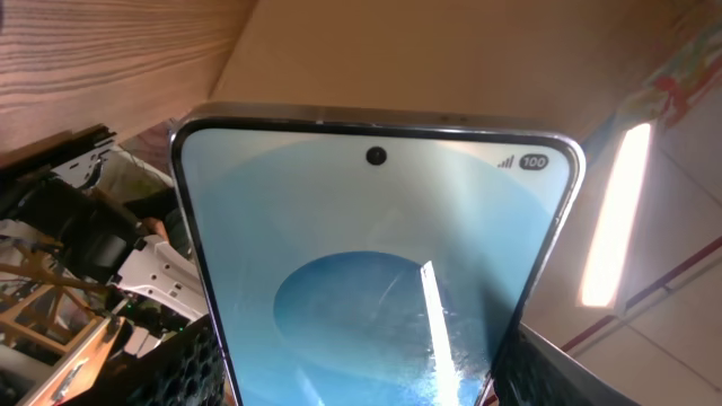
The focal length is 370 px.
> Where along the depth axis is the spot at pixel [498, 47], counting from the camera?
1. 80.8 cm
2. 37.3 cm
1
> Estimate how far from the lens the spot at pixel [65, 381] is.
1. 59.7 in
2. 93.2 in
1
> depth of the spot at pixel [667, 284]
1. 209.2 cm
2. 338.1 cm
1
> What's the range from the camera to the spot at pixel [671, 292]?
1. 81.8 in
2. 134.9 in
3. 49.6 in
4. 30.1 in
1
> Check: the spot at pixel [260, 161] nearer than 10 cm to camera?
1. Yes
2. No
1
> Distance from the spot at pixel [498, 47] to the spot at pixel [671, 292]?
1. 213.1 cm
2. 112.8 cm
1
